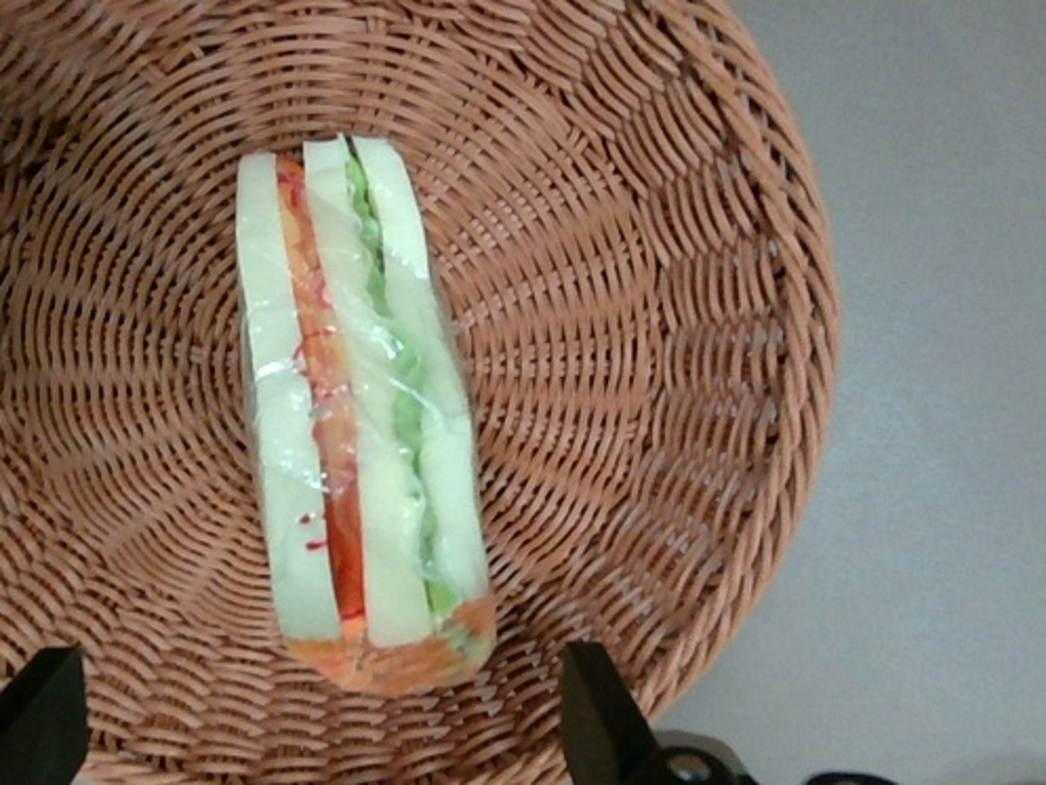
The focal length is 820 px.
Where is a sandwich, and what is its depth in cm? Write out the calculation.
Location: (360, 419)
Edges: (254, 428), (467, 404)
Size in the image = √((467 − 254)² + (428 − 404)²) = 214 px
True size ≈ 4.8 cm
Depth = focal length × true size / size in the image = 820 × 4.8 / 214 = 18.4 cm
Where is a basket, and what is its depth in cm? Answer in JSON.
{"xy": [24, 293], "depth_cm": 26.7}
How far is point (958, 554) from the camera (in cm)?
29.1
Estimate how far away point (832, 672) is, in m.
0.303
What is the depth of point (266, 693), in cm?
28.2
